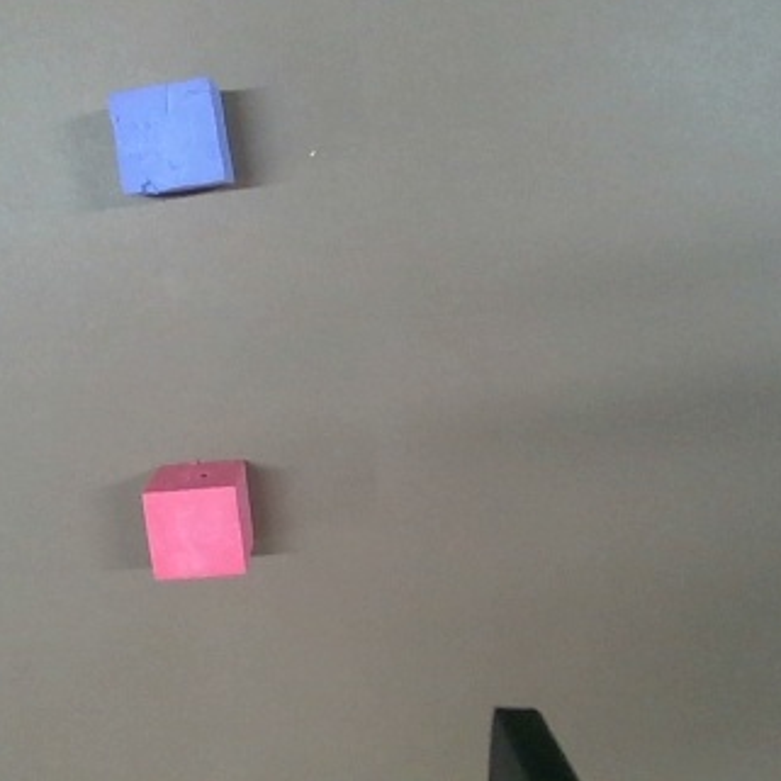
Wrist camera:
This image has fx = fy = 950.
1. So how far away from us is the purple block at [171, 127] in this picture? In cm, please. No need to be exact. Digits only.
55
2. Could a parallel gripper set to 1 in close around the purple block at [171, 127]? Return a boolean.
false
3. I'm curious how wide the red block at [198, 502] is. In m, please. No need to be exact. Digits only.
0.06
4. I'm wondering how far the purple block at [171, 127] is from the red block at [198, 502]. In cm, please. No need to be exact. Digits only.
23
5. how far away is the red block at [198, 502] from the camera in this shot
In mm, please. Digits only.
592
